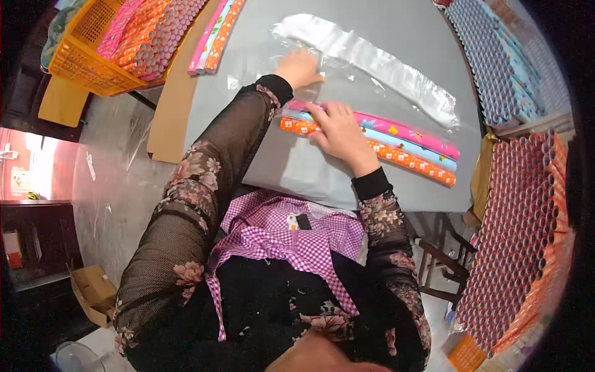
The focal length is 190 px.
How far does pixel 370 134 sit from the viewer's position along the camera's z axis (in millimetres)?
373

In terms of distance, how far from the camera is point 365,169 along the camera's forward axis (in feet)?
1.117

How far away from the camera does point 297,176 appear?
0.409 meters

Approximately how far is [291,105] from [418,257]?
3.279 feet

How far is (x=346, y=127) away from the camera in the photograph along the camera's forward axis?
1.102ft

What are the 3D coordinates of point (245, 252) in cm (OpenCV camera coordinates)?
(-6.0, 9.3, 24.8)

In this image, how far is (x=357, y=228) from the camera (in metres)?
0.414

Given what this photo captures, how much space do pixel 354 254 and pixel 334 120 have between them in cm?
30.9

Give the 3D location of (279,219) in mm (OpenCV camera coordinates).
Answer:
(-21, 72, 395)

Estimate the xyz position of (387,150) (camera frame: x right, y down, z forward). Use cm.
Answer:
(21.3, -7.4, 37.3)

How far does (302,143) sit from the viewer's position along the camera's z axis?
1.342ft

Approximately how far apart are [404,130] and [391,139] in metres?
0.041

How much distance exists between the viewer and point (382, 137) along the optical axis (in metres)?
0.370

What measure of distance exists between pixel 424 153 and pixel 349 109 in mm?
210

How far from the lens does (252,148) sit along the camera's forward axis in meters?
0.286

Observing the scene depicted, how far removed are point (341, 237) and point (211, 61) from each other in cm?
56.1

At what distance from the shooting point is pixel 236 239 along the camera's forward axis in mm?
288
